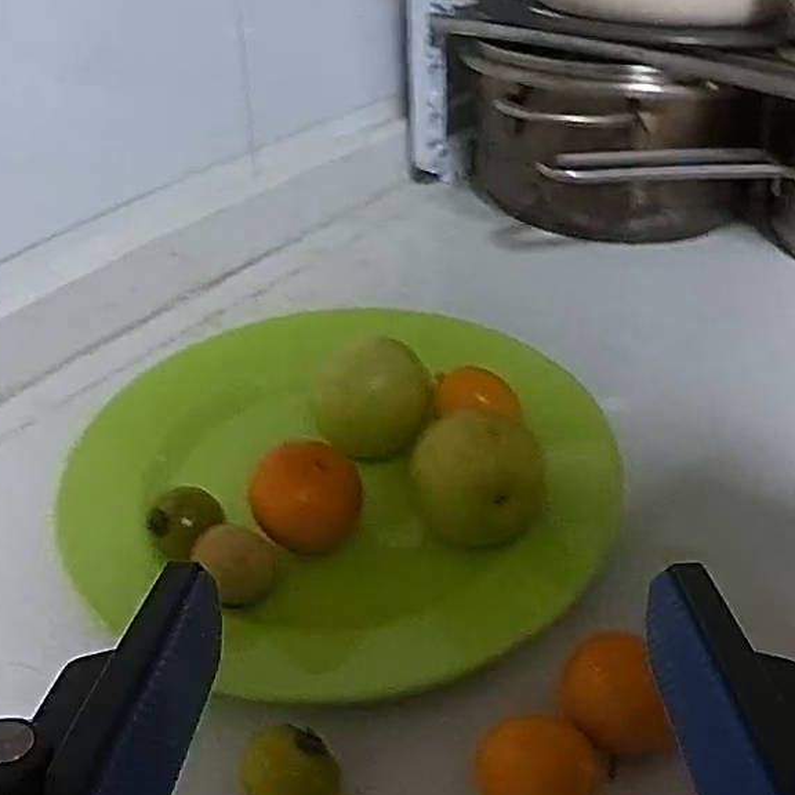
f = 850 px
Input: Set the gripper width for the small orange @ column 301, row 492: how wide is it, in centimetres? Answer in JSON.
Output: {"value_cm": 4.0}
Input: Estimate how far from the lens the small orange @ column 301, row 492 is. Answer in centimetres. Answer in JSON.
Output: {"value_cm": 28.5}
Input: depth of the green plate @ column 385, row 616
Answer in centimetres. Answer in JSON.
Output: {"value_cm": 27.4}
